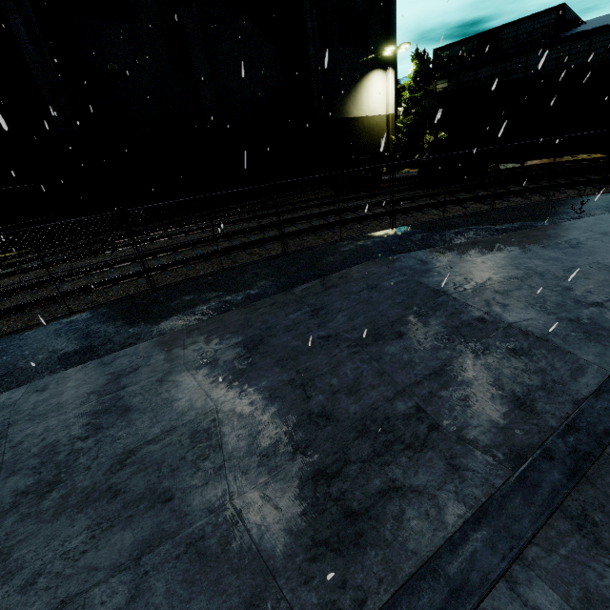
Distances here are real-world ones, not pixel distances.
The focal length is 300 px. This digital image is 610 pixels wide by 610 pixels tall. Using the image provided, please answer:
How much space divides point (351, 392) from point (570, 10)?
39.0 meters

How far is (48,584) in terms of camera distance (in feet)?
7.57

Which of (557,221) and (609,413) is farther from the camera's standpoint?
(557,221)

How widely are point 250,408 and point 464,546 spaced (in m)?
2.38

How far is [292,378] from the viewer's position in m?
4.04

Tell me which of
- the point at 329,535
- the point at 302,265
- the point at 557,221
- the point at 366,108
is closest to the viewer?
the point at 329,535

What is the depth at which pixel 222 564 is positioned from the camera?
2.27 metres

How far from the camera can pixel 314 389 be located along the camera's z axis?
381cm

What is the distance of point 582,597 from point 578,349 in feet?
9.40

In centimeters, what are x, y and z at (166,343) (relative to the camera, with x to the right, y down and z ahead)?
(-241, 67, 531)

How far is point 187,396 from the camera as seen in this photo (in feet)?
13.2

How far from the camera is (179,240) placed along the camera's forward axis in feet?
43.2

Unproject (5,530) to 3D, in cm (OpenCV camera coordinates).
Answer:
(-268, 202, 273)

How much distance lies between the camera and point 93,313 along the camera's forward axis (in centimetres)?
743

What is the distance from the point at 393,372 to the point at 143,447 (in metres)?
3.03

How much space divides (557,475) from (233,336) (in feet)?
14.3

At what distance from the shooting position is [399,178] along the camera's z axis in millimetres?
21750

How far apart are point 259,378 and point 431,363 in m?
2.26

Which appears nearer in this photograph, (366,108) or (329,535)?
(329,535)

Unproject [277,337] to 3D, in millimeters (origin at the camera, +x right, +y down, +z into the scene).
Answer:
(-445, 538, 4992)

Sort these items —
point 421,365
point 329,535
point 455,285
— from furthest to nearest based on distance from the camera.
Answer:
point 455,285, point 421,365, point 329,535

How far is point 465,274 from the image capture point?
6176mm

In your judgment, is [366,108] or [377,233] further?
[366,108]
